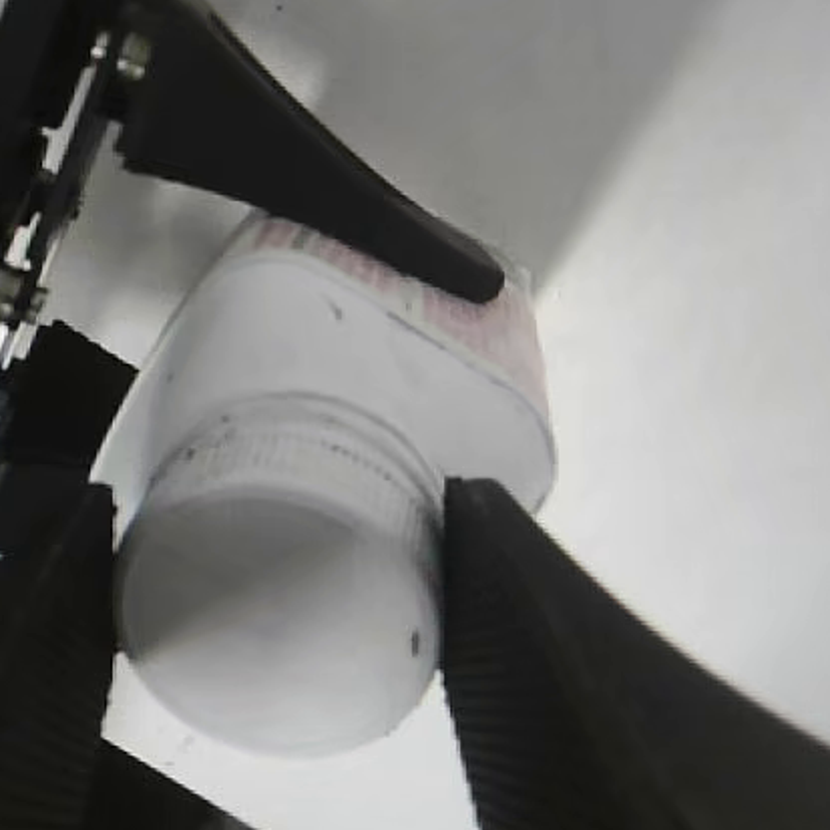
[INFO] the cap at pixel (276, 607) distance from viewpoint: 107 millimeters
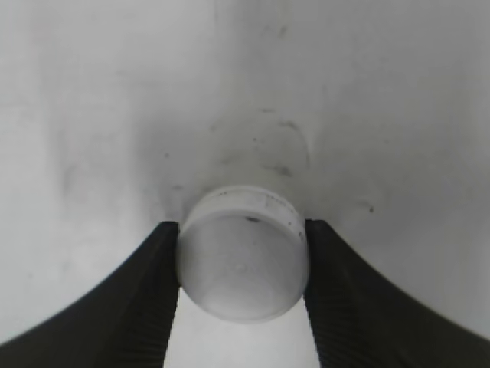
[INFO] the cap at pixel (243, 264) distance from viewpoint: 103 millimeters
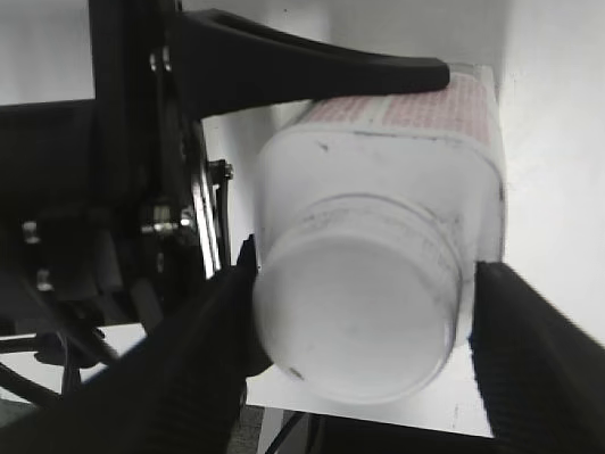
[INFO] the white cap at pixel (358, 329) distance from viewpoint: 96 millimeters
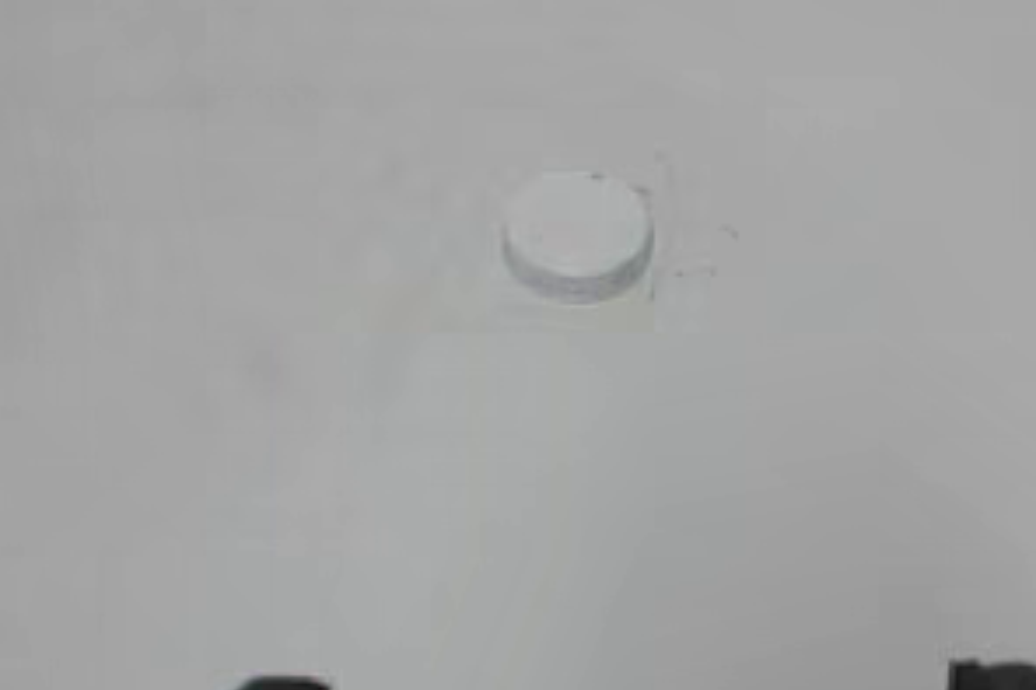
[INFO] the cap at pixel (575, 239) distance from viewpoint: 447 millimeters
